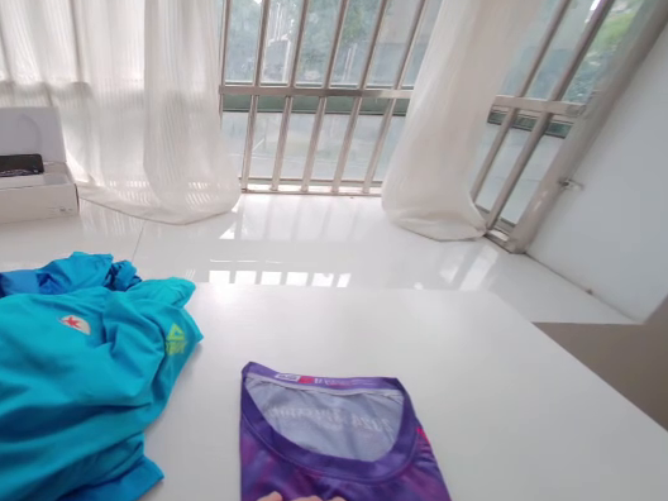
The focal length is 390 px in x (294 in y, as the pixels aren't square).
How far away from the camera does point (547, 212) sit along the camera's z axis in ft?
3.500

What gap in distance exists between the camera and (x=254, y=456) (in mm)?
412

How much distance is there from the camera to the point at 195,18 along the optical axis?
819 millimetres

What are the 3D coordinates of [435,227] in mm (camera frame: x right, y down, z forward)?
(250, -88, 1180)

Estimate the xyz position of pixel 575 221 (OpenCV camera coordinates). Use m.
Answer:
(0.461, -0.091, 1.006)

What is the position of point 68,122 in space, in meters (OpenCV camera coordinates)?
(-0.740, -0.478, 0.915)

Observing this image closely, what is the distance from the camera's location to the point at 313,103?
1.126 m

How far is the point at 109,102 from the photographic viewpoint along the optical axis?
888mm

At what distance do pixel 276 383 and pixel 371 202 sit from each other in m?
0.948

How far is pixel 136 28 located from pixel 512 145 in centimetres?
101.1

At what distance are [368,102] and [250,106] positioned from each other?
0.360 meters

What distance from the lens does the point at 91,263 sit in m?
0.549

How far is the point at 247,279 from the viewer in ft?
5.156

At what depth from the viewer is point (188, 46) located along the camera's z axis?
86.0 centimetres

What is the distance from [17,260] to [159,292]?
1307mm

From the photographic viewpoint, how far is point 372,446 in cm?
45.7

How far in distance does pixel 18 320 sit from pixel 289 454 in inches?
12.50

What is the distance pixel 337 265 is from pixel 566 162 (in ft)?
2.603
